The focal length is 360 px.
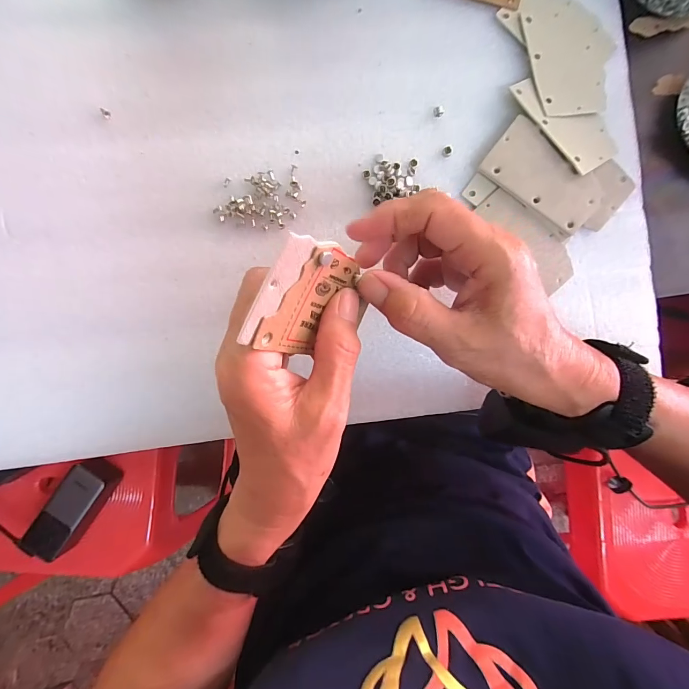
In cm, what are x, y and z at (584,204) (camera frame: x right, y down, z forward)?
(17.6, -10.3, 26.6)

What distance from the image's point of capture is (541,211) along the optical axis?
26.5cm

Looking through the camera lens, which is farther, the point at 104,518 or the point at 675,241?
the point at 104,518

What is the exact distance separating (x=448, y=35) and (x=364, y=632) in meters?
0.413

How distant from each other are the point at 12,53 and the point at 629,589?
956 mm

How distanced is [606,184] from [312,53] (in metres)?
0.243

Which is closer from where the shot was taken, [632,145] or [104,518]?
[632,145]

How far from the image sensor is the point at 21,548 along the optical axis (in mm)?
493

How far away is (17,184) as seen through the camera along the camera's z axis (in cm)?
25.6

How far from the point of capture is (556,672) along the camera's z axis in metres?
0.165

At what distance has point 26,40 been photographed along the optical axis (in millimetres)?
262

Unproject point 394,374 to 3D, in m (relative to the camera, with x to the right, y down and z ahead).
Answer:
(0.038, 0.023, 0.274)

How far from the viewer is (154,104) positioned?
0.269 metres

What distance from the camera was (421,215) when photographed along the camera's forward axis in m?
0.172

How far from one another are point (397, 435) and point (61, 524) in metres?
0.473

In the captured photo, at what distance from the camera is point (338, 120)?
0.275 meters

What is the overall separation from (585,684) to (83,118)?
444mm

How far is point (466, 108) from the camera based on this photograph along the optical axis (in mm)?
278

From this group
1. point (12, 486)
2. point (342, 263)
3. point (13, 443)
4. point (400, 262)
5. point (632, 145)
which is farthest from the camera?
point (12, 486)

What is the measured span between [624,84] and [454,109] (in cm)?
13.9

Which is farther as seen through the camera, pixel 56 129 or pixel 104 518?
pixel 104 518

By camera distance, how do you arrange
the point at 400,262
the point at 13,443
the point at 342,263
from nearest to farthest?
the point at 342,263 < the point at 400,262 < the point at 13,443

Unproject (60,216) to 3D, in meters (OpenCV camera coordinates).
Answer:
(-0.205, -0.093, 0.260)
